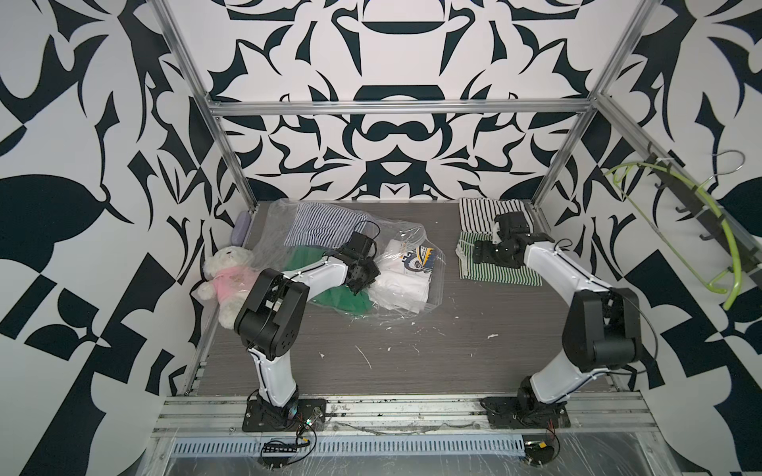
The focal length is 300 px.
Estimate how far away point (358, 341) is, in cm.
87.6
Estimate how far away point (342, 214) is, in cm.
111.0
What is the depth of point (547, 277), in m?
0.595
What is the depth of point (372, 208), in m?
1.241
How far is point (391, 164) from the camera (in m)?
1.133
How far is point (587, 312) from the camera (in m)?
0.465
